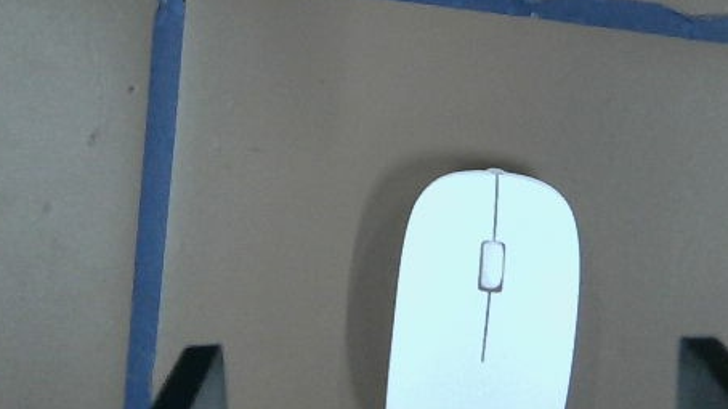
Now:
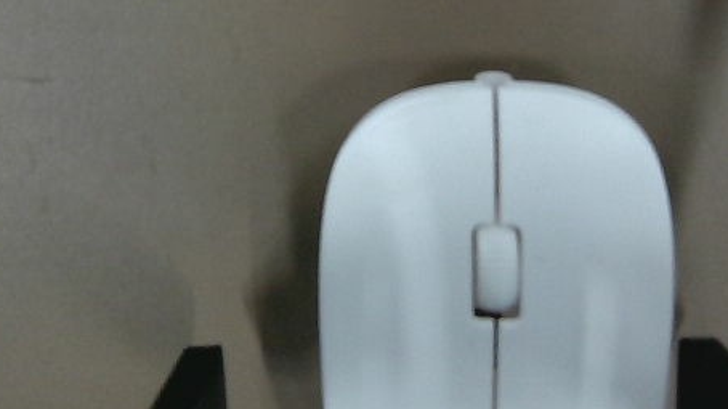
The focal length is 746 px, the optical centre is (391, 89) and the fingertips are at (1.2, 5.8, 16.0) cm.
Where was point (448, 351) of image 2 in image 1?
[462, 305]
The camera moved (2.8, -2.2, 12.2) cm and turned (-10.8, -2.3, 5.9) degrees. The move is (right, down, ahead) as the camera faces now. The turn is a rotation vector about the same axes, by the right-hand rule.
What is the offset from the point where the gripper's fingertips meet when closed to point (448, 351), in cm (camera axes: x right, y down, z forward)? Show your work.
In image 1: (462, 305)
Lens distortion: small
With the camera's turn undone = (462, 305) rotated by (10.8, 2.3, -5.9) degrees = (504, 150)
Shift in y = 150 - 351 = -201 px
Pixels from centre = 150 - 89 = 61 px
Depth = (focal length * move down - pixels from centre * move ahead) / shift = (746 * (-2.2) - 61 * 12.2) / (-201) = (-1641.2 - 744.2) / (-201) = -2385.4 / (-201) = 11.9 cm
Right of the camera = (x - centre x) * depth / focal length = (448 - 391) * 11.9 / 746 = 0.9 cm
Down from the camera = (y - centre y) * depth / focal length = (351 - 89) * 11.9 / 746 = 4.2 cm
From the fingertips = (right, down, depth) - fingertips = (0.9, 4.2, 11.9) - (1.2, 5.8, 16.0) = (-0.3, -1.6, -4.1) cm
Would the fingertips close on that exact spot? no
